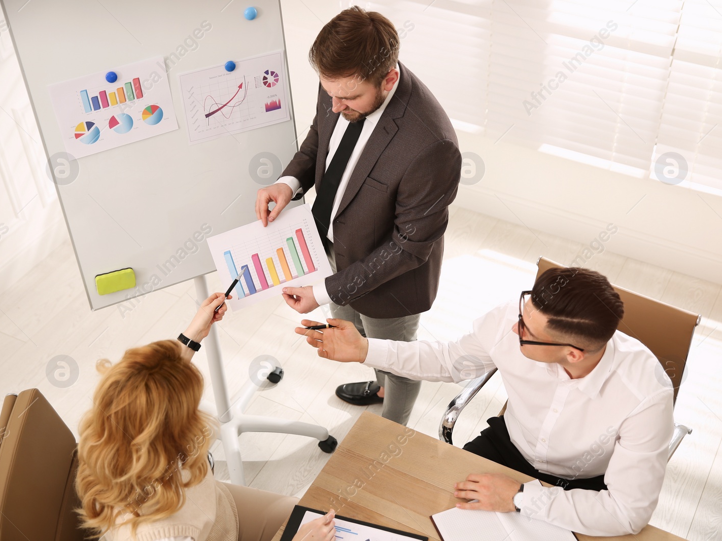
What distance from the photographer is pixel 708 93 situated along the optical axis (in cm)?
323

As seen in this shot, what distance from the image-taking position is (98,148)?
2053 millimetres

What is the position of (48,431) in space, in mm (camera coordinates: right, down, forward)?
(-787, 406, 1702)

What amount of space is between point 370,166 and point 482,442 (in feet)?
3.23

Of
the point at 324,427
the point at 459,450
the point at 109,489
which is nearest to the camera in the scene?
the point at 109,489

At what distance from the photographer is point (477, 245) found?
154 inches

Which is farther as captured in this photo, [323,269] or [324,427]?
[324,427]

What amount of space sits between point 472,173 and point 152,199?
2.31m

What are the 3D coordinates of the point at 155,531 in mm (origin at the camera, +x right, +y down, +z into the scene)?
(-464, 589, 1524)

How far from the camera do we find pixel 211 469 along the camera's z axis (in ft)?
6.10

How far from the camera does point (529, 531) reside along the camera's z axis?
1.66m

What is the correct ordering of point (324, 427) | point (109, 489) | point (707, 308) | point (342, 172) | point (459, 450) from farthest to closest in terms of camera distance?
point (707, 308) → point (324, 427) → point (342, 172) → point (459, 450) → point (109, 489)

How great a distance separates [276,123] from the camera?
2351 millimetres

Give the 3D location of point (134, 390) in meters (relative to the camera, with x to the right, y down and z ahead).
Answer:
(-0.49, 0.26, 1.44)

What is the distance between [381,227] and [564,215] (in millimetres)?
2042

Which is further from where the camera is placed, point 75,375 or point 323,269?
point 75,375

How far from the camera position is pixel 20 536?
4.97ft

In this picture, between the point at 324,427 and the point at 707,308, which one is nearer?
the point at 324,427

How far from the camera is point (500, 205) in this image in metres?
4.08

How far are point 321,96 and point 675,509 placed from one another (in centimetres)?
210

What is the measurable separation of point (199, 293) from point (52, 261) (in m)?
1.74

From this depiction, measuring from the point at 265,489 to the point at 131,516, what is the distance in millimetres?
1312

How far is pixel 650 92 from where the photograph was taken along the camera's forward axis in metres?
3.34
